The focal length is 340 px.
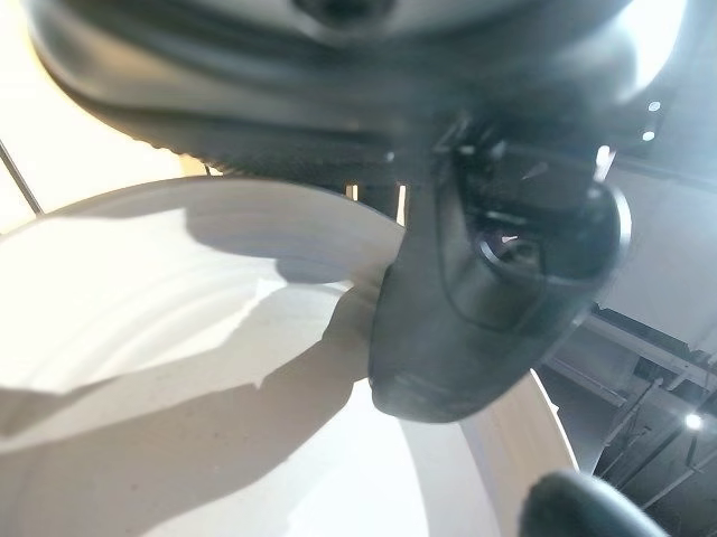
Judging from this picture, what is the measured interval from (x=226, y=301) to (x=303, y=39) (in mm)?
73

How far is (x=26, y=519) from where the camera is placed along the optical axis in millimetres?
73

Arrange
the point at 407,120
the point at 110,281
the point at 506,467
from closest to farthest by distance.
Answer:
the point at 407,120 → the point at 110,281 → the point at 506,467

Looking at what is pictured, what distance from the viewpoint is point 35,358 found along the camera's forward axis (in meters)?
0.08

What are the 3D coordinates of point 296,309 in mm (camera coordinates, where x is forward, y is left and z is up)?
(106, 24, -8)

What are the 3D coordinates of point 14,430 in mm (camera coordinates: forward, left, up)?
(73, 79, -32)

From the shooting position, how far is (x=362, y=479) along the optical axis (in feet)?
0.33

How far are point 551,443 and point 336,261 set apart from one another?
9.0 centimetres

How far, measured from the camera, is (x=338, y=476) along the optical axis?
0.10m

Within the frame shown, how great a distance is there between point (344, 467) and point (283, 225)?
0.07m

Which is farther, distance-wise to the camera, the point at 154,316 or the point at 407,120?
the point at 154,316

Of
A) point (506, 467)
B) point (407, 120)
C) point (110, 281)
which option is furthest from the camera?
point (506, 467)

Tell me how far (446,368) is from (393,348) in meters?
0.01

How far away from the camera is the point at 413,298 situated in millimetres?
72

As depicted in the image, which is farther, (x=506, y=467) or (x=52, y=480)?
(x=506, y=467)

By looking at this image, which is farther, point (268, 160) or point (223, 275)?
point (223, 275)

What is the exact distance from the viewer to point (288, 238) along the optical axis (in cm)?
9.7

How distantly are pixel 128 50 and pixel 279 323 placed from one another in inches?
2.88

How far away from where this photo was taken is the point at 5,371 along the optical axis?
7.2 centimetres

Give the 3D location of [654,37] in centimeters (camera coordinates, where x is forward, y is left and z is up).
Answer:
(4.7, -4.0, 3.5)

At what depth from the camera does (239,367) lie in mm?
99

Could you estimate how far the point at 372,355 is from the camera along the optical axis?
0.298 feet

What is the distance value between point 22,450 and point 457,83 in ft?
0.38
